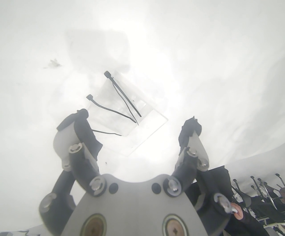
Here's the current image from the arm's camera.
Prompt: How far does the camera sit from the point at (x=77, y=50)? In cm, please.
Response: roughly 11.7 cm

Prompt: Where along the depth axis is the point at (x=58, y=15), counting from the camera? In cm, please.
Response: roughly 9.9 cm

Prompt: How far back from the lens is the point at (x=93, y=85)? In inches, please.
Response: roughly 5.5 in

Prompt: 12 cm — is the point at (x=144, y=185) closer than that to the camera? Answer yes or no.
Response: yes

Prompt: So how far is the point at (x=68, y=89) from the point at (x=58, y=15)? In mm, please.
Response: roughly 75 mm

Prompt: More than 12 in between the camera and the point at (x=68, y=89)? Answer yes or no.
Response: no

